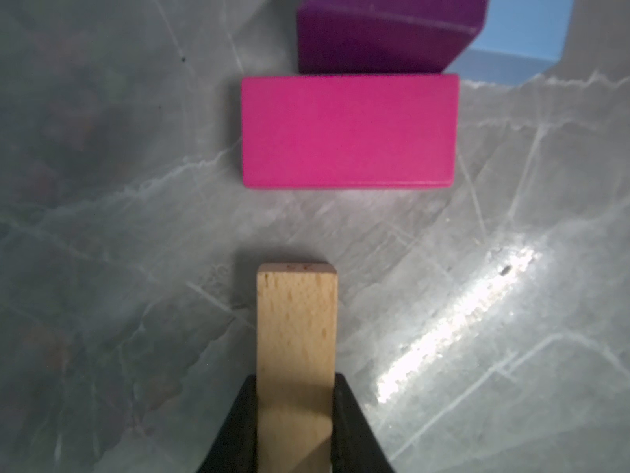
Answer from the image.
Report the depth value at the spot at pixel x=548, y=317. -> 0.088 meters, roughly.
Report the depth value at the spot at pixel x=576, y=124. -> 0.082 meters, roughly.
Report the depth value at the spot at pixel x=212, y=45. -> 0.076 meters, roughly.
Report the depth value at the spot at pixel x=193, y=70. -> 0.077 meters, roughly.
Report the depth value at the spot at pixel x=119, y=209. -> 0.081 meters, roughly.
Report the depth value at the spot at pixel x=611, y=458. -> 0.095 meters, roughly.
